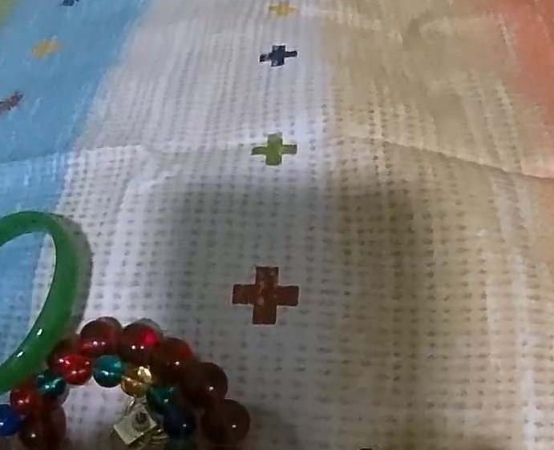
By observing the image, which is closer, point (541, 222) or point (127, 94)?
point (541, 222)

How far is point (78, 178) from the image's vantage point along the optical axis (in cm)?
18.8

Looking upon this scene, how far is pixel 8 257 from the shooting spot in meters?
0.170

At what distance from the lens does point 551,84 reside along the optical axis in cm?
21.1

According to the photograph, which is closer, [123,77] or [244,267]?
[244,267]

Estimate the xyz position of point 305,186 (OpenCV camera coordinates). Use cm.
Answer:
(1.0, -1.4, 17.3)

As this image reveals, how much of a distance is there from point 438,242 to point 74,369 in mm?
122

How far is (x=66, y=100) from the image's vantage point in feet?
0.725

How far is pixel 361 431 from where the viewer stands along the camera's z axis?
4.98 inches

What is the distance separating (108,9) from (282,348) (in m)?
0.241

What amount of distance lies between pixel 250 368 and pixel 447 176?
9.9 cm

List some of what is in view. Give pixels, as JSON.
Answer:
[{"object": "bangle", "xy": [70, 301]}]

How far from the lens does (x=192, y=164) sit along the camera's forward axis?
184mm

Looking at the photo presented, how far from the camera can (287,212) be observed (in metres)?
0.168

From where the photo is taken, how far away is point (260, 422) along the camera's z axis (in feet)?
0.424

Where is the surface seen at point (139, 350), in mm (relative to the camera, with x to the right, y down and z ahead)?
(-41, 36, 139)

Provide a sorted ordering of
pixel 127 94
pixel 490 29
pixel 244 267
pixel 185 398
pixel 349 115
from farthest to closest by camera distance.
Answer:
pixel 490 29, pixel 127 94, pixel 349 115, pixel 244 267, pixel 185 398

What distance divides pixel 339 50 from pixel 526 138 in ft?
0.303
